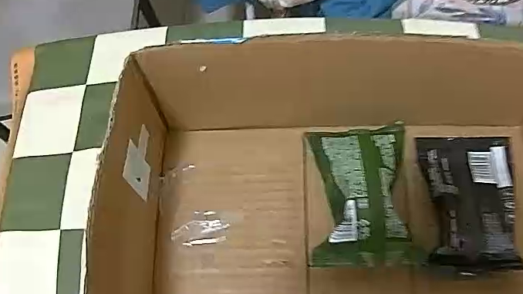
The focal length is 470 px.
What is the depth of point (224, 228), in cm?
36.9
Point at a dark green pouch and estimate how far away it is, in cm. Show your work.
Location: (359, 162)
Edges: (353, 129), (367, 266)
Span in the image = √((367 − 353)² + (266 − 129)²) = 138 px
Real span ≈ 11.0 cm
Depth = focal length × real span ÷ span in the image = 470 × 11.0 ÷ 138 = 37.5 cm
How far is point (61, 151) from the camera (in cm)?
40.0
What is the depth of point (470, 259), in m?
0.335
